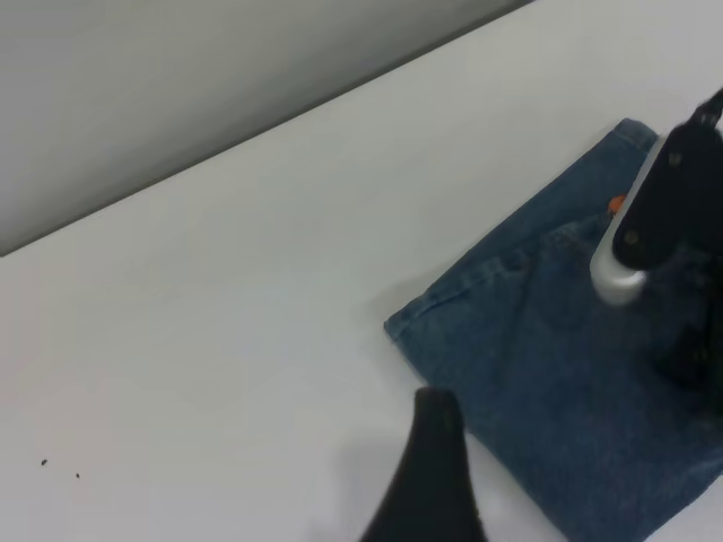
Give me the depth of the spot at [5, 333]. In centimetres, please. No need to be exact. Digits only.
45
Between the spot at [454, 486] and the spot at [376, 202], which is further from where the shot was taken?
spot at [376, 202]
Depth to the spot at [261, 107], please. In centimetres, please. No need to be exact. Digits only.
57
So how far is the spot at [5, 333] from the spot at [296, 24] (centimetres)? No need to be exact. Digits only.
30
Let me check the distance from the spot at [261, 107] to the spot at [120, 239]. In centimetres, please. No need to be exact. Digits only.
17
Along the viewing direction, how far away is the spot at [421, 62] (centimetres)? No need to be exact. Digits only.
52
If I drew a straight line from the spot at [454, 486] to the spot at [421, 62], how long would it be (centimetres)? No need to be exact. Digits only.
47
Guess how far the spot at [296, 24] is from the lens. In centimetres, please. No need to be exact. Digits only.
52
